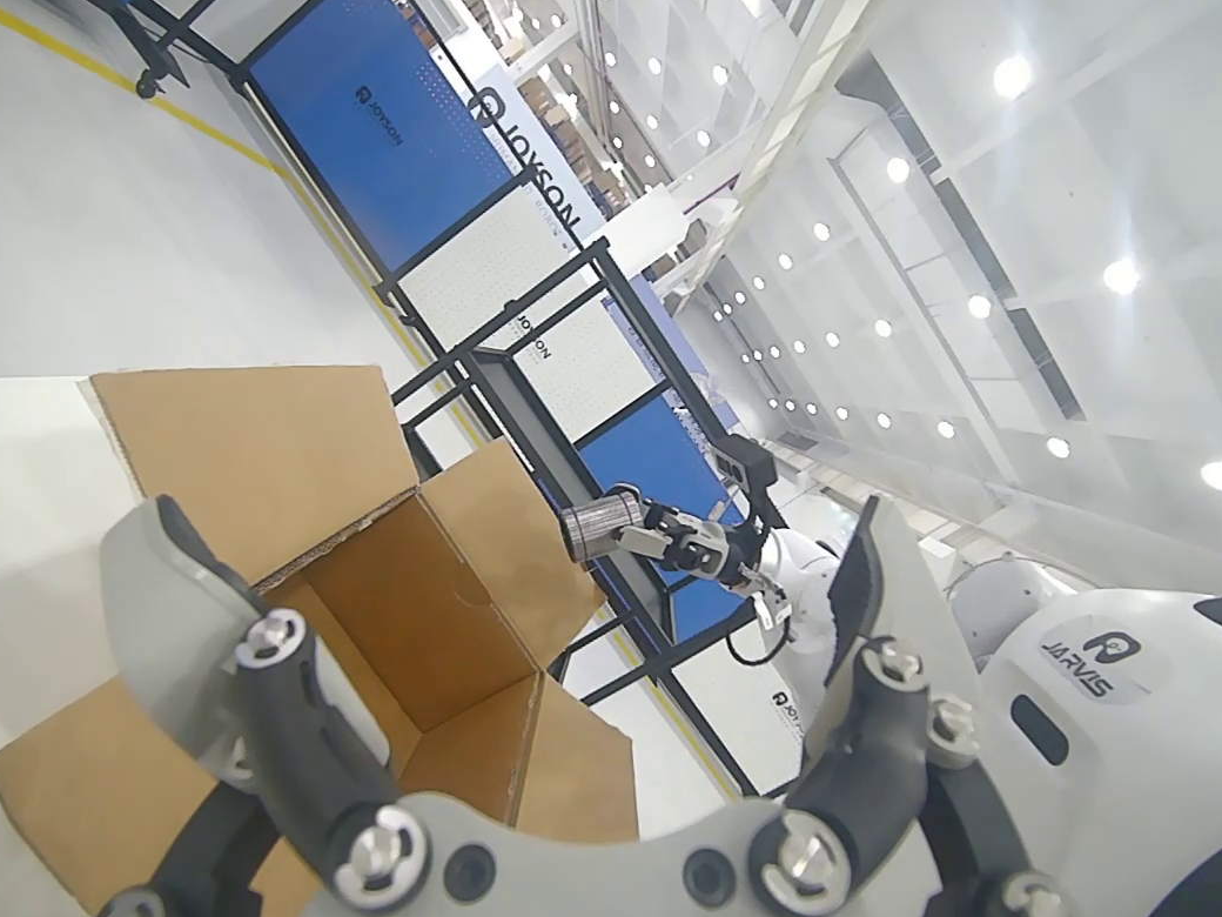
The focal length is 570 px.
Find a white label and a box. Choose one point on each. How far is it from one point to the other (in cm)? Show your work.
White label: pixel (1096, 655), depth ≈ 38.7 cm
Box: pixel (443, 595), depth ≈ 56.7 cm
Offset in the image plane ≈ 51.5 cm
Depth offset = 56.7 − 38.7 = 18.0 cm
Distance = √(offset in the image plane² + depth offset²) = √(51.5² + 18.0²) = 54.6 cm
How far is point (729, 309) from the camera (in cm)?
656.6
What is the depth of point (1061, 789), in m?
0.357
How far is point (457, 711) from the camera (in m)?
0.587
